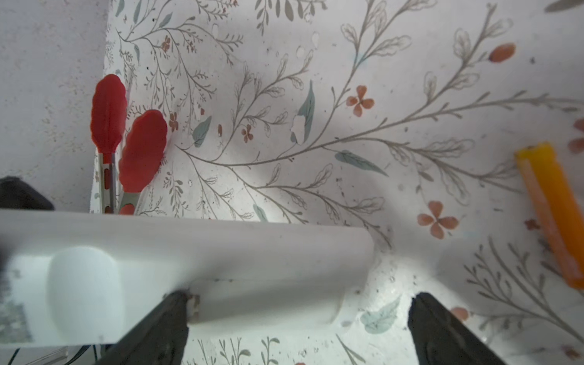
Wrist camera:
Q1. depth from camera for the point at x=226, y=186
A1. 20.2 centimetres

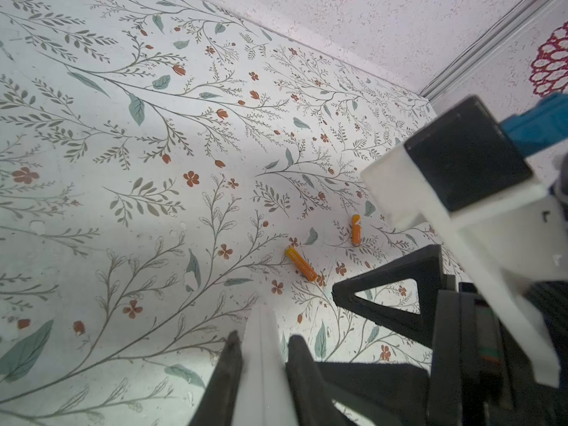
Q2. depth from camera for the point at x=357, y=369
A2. 10.9 centimetres

